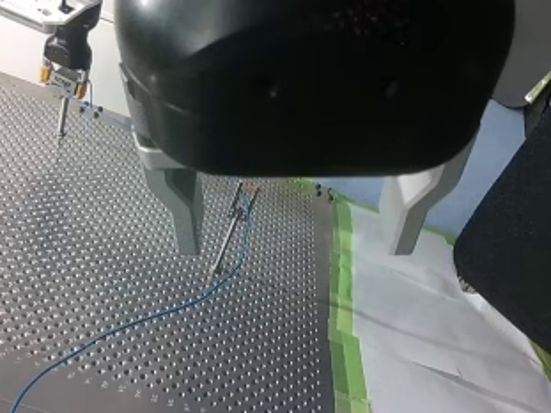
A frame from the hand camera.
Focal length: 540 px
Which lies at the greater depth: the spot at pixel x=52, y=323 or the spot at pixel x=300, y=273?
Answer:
spot at pixel x=300, y=273
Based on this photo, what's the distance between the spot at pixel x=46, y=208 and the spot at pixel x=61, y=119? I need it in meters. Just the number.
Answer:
0.230
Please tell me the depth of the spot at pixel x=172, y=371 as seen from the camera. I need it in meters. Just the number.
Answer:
0.667
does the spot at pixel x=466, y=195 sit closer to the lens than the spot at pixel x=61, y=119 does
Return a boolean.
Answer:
false
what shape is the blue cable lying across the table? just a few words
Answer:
a long, gentle curve
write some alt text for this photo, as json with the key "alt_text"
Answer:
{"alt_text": "wrist camera view of a gripper with two grey fingers above a perforated table, with a blue cable and white sheeting edged in green tape"}
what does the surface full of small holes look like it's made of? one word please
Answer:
metal
